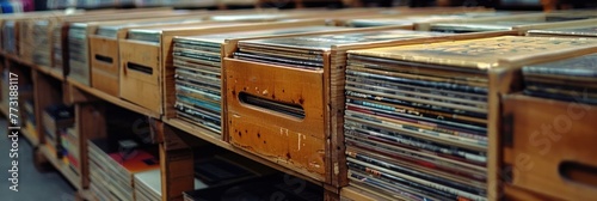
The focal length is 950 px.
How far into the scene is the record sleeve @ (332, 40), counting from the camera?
Approx. 1.63 m.
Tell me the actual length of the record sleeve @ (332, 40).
Approx. 0.34 m.
